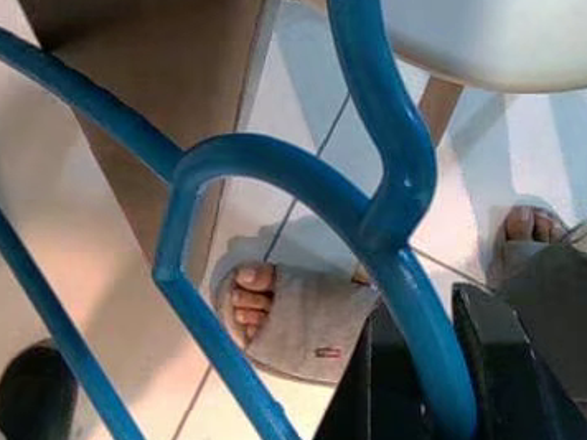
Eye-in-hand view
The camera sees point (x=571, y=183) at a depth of 75.2 centimetres.
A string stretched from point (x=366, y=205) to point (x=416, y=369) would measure 2.0 centimetres.
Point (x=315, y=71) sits 72.4 centimetres from the camera.
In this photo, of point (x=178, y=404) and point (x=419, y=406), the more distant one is point (x=178, y=404).
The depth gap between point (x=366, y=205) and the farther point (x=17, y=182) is 58.6 centimetres.
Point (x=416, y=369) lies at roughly 7.5 centimetres from the camera.
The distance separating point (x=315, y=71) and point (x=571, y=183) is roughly 32.2 centimetres.
